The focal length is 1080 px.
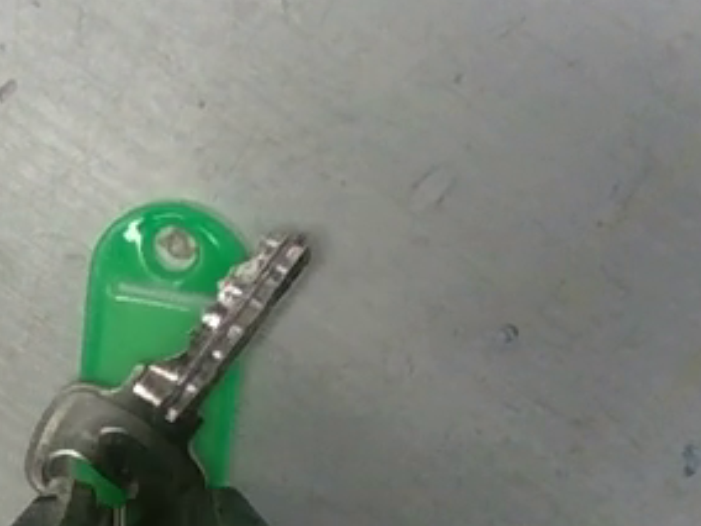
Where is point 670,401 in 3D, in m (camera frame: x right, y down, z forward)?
(0.040, 0.018, 0.143)

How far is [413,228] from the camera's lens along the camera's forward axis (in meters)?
0.140

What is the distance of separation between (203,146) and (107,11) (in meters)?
0.021

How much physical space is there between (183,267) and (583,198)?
0.051 meters

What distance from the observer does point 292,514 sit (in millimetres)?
151

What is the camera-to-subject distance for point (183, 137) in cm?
13.9

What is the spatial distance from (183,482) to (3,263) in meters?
0.039

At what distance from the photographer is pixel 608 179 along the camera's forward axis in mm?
137

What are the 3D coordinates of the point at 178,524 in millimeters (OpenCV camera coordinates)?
(-24, 36, 144)

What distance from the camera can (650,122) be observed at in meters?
0.135

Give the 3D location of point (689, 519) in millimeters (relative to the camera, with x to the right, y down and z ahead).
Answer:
(44, 34, 147)

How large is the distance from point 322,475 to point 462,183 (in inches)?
1.73

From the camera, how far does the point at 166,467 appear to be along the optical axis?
143 millimetres

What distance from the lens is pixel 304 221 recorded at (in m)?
0.140

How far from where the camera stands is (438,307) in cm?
14.2

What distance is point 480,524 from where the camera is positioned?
14.9cm
